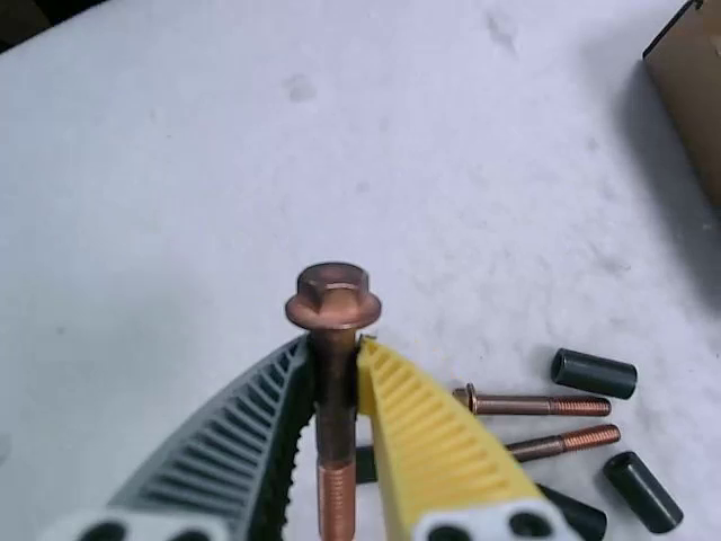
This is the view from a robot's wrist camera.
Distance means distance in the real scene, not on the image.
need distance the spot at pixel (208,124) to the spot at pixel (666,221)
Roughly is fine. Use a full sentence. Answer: A string stretched from the spot at pixel (208,124) to the spot at pixel (666,221) would measure 21 cm.
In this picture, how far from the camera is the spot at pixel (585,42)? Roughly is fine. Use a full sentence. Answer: Seen from the camera, the spot at pixel (585,42) lies at a depth of 23 cm.
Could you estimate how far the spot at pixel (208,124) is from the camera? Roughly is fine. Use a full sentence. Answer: The distance between the lens and the spot at pixel (208,124) is 24 cm.
